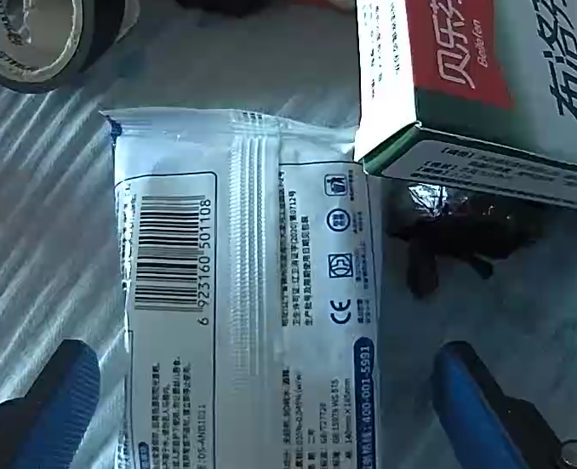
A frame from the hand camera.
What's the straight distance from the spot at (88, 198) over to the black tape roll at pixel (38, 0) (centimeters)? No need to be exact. 6
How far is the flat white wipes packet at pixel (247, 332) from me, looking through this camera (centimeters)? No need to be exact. 11
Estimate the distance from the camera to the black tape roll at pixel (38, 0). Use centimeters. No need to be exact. 13
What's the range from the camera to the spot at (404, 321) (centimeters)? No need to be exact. 12
